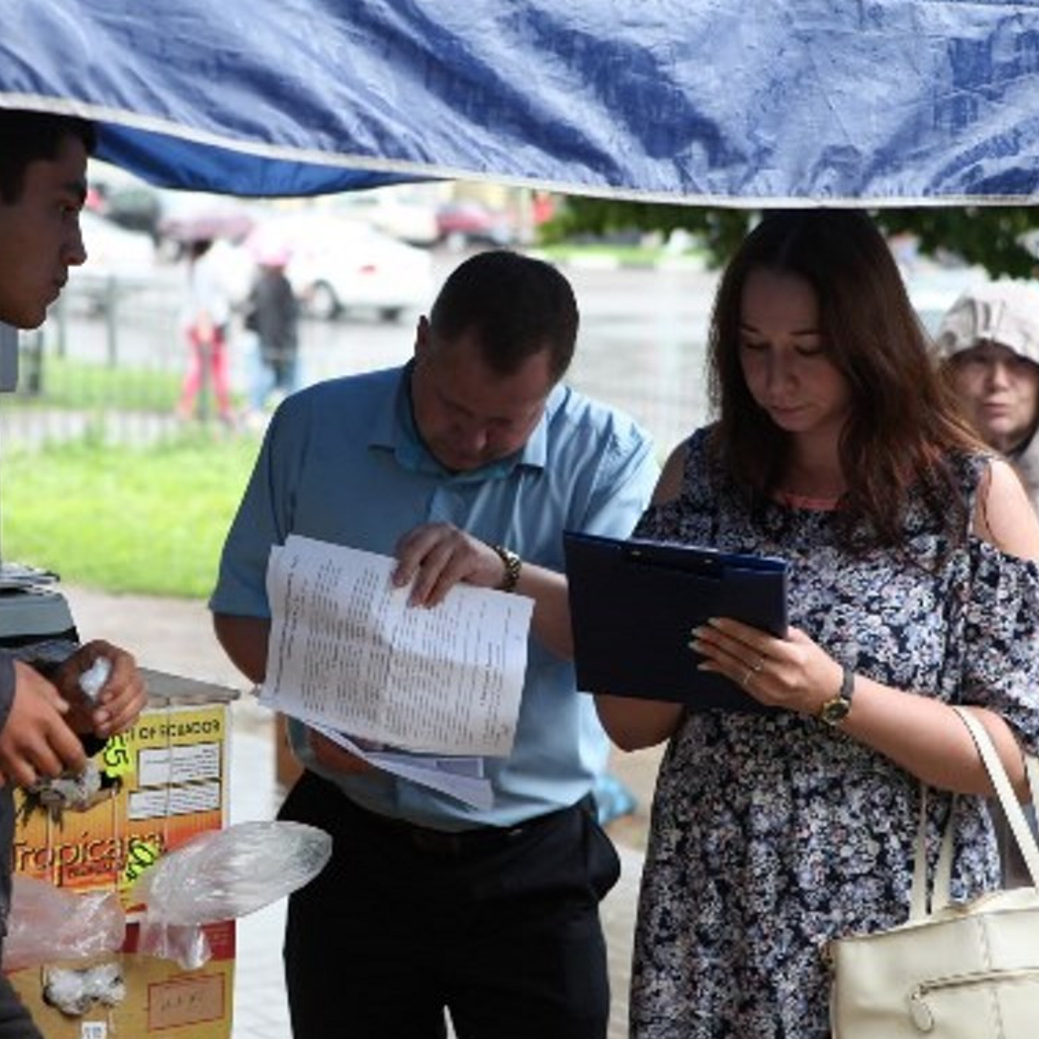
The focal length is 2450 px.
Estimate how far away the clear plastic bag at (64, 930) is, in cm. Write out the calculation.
Opposite edges: (7, 924), (126, 923)
Actual size ~ 19.2 cm
Size in the image = sqrt((126 - 7)**2 + (924 - 923)**2) = 119 px
Depth = focal length * actual size / size in the image = 2450 * 19.2 / 119 = 395.3 cm
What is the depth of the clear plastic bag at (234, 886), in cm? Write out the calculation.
Opposite edges: (141, 953), (308, 825)
Actual size ~ 34.5 cm
Size in the image = sqrt((308 - 141)**2 + (953 - 825)**2) = 210 px
Depth = focal length * actual size / size in the image = 2450 * 34.5 / 210 = 402.5 cm
